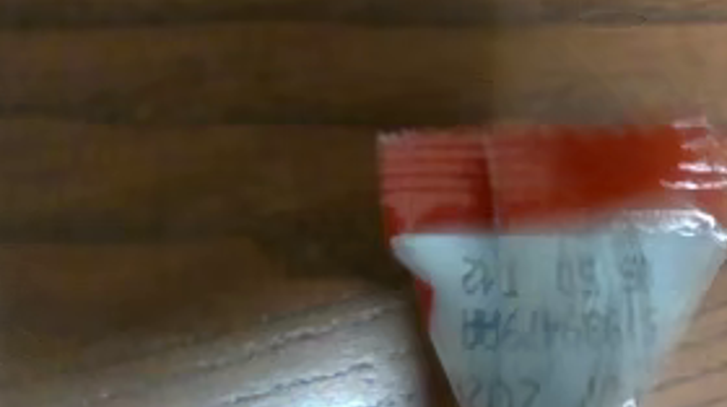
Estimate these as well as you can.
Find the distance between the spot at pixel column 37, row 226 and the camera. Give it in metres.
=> Roughly 0.114 m
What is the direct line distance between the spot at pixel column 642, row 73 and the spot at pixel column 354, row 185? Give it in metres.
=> Roughly 0.045 m
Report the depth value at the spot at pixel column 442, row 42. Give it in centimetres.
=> Roughly 11.5 cm
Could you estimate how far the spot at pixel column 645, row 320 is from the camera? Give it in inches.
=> Roughly 3.1 in
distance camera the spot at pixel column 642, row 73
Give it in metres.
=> Roughly 0.119 m
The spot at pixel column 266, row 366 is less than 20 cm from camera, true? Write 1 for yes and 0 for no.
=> 1
